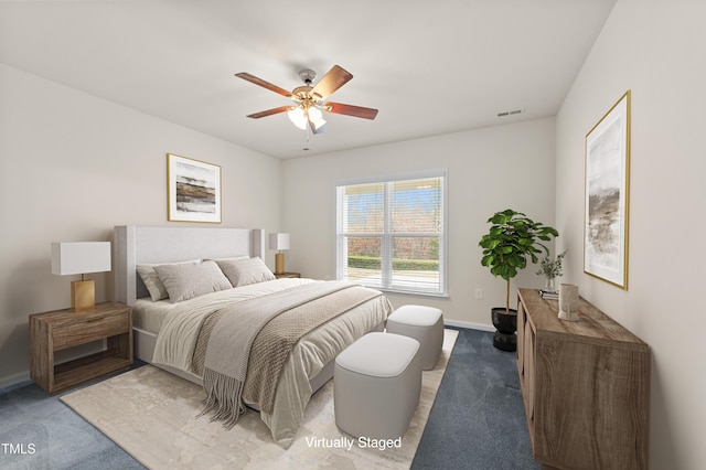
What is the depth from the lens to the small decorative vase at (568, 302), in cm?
164.0
